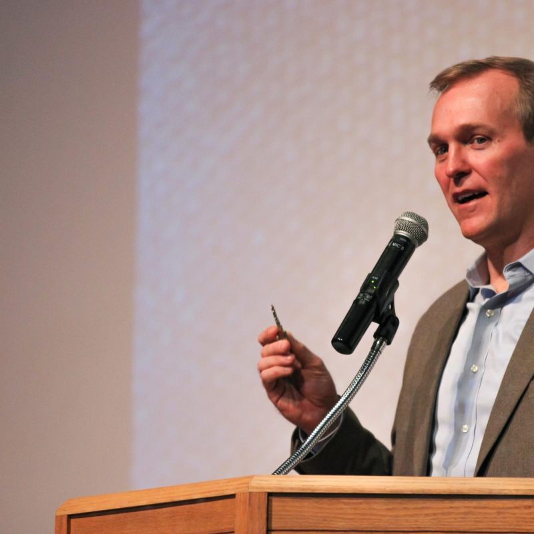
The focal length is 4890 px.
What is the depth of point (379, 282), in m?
6.586
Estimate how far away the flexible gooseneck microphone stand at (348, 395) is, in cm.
654.8
